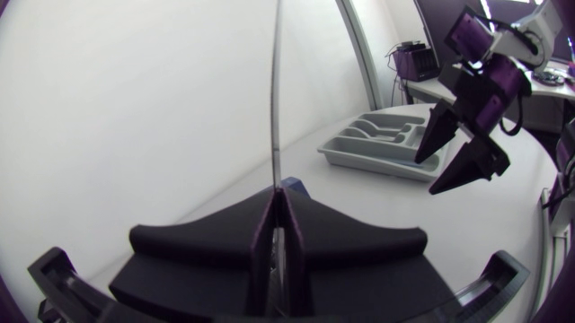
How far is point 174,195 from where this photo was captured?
0.62 meters

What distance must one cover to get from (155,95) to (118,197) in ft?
1.18

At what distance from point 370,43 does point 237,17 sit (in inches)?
41.59

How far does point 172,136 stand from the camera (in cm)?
60.3

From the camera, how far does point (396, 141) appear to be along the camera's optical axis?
1.695 feet

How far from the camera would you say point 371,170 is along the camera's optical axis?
0.48 meters

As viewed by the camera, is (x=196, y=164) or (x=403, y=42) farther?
(x=403, y=42)

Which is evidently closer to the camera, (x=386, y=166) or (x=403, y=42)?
(x=386, y=166)

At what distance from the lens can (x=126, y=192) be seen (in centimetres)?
51.5

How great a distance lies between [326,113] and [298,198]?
3.195 feet

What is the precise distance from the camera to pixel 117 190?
1.625ft

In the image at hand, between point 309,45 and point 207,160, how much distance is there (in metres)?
0.72

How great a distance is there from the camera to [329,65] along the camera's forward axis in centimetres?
100.2

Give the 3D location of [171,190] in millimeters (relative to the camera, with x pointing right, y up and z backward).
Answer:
(-364, -150, -609)

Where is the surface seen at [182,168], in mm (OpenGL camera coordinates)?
(-324, -74, -631)

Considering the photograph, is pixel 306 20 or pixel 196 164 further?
pixel 306 20

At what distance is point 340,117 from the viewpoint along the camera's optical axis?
1077mm
